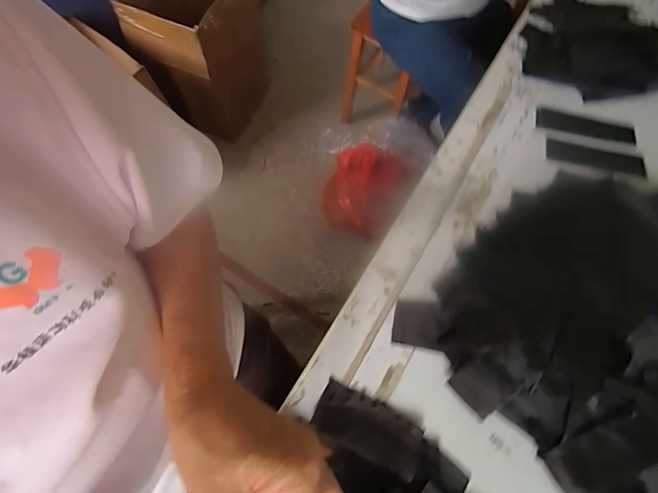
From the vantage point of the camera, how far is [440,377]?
38.0cm

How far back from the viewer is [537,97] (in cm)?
55.1

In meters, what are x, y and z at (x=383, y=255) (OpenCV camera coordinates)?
(0.072, 0.012, 0.437)

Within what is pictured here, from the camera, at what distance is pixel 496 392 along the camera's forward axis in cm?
36.3

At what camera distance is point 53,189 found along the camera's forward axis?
14.4cm

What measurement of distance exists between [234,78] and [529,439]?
4.019ft

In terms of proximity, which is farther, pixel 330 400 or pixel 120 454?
pixel 330 400

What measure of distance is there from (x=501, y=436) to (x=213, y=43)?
46.01 inches

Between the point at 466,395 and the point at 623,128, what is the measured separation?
508 mm

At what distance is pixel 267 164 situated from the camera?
1.40 metres

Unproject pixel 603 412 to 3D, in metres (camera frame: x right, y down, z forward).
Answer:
(0.292, 0.176, 0.352)

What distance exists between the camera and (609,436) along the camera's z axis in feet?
1.13

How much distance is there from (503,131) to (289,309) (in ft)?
2.76

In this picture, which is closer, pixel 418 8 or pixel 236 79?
pixel 418 8

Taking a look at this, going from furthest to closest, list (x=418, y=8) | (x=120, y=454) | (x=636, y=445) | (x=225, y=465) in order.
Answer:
(x=418, y=8)
(x=636, y=445)
(x=120, y=454)
(x=225, y=465)

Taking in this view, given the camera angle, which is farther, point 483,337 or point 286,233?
point 286,233

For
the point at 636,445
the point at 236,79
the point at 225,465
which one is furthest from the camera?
the point at 236,79

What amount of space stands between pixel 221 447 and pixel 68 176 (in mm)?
148

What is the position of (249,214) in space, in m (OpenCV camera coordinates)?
(-0.317, -0.127, 1.318)

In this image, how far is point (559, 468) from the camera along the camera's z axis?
1.156ft

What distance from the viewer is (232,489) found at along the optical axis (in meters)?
0.17

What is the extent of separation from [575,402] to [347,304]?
0.867 ft

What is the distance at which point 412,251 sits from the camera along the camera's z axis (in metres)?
0.44
